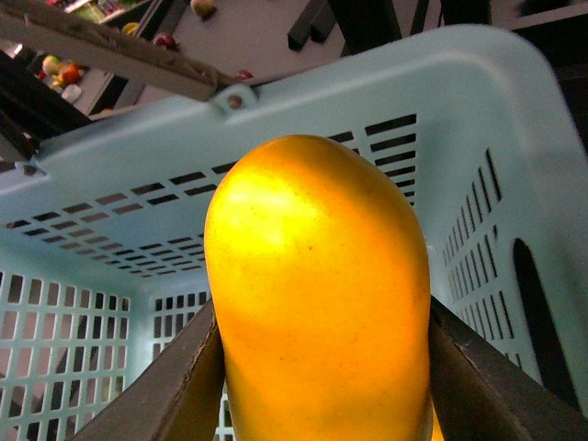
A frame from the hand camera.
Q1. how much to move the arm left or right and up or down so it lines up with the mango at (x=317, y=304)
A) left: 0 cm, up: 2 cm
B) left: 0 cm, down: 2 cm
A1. A

